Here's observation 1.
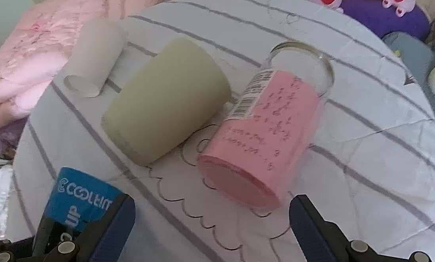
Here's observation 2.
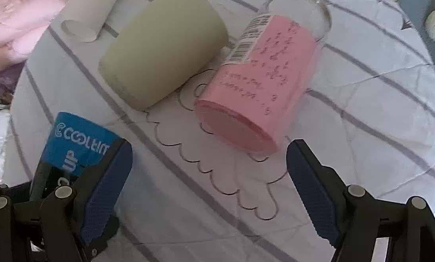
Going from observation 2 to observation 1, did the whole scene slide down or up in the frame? Down.
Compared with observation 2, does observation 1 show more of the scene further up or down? Up.
